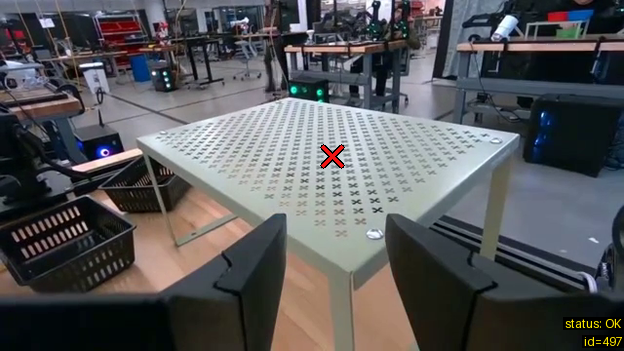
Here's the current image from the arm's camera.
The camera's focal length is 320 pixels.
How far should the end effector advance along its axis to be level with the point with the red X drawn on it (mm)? 160 millimeters
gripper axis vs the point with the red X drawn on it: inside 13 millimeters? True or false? false
